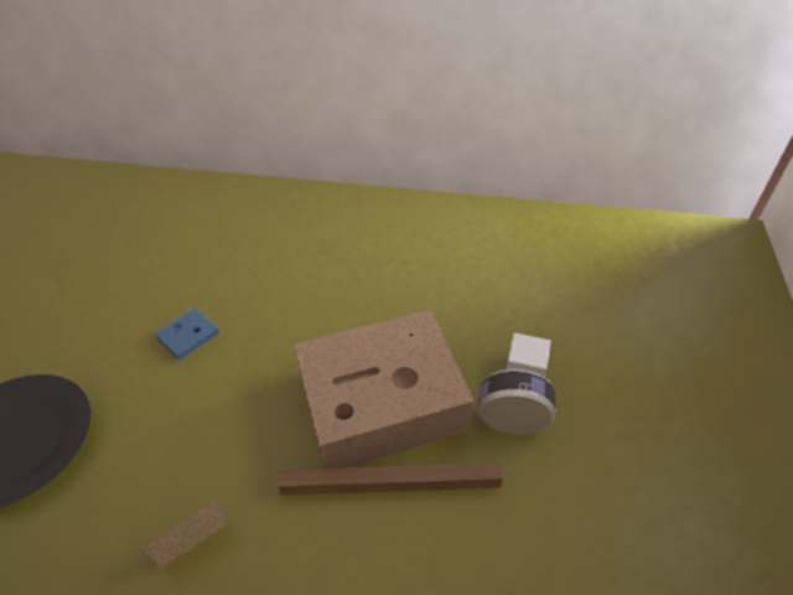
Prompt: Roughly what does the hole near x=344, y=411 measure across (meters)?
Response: 0.022

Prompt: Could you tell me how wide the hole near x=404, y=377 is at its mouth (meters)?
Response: 0.030

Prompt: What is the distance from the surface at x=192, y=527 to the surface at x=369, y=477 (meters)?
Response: 0.182

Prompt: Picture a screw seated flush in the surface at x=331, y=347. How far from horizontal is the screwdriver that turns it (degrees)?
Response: 90

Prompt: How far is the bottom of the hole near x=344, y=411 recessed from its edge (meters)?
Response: 0.023

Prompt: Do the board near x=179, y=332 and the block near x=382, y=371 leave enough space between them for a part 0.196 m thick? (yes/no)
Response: No

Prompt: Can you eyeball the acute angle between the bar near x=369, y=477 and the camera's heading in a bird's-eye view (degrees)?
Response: 90

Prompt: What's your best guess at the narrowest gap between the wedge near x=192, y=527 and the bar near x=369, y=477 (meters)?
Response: 0.059

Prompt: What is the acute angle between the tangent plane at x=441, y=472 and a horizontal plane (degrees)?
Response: 0

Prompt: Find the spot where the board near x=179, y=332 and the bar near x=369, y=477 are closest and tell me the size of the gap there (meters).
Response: 0.226

